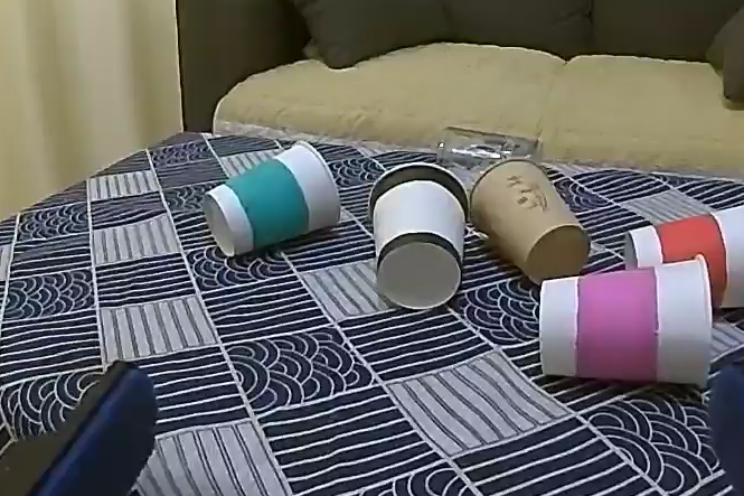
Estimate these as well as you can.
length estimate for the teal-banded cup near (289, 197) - 10.5 cm.
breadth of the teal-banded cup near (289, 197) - 6.3 cm.
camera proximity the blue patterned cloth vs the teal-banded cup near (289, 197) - The blue patterned cloth.
